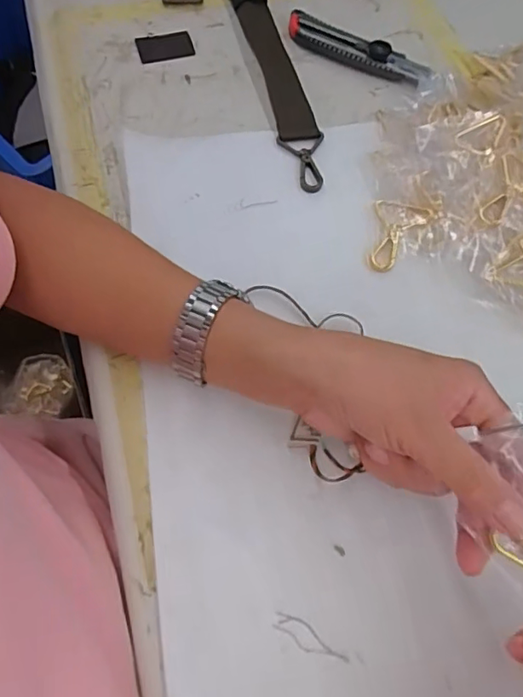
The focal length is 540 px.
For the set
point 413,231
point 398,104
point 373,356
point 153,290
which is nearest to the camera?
point 373,356

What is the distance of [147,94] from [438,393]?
0.367m

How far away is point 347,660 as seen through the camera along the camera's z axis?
0.342m

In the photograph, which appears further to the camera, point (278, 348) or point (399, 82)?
point (399, 82)

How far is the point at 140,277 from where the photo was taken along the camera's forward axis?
13.61 inches

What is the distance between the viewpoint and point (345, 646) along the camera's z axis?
345mm

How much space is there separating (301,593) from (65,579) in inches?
5.82

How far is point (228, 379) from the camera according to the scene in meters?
0.340

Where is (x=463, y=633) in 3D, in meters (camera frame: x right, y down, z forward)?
(0.119, 0.169, 0.356)

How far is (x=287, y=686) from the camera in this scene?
335 millimetres

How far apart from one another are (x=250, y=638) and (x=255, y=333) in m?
0.181

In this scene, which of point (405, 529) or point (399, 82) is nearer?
point (405, 529)

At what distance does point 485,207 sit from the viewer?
0.436 metres

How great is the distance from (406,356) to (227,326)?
104 millimetres

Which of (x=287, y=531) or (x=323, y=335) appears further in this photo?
(x=287, y=531)

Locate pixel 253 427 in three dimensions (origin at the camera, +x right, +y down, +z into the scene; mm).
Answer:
(-7, 52, 374)

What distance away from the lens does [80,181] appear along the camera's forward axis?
44.1 centimetres

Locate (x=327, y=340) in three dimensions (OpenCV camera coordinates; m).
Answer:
(0.037, -0.005, 0.318)

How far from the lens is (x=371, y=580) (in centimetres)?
36.1

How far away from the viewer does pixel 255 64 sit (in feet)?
1.650

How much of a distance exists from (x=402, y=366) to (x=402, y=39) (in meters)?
0.397

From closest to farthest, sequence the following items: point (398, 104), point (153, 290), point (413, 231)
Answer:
point (153, 290)
point (413, 231)
point (398, 104)

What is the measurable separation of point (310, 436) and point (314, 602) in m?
0.098
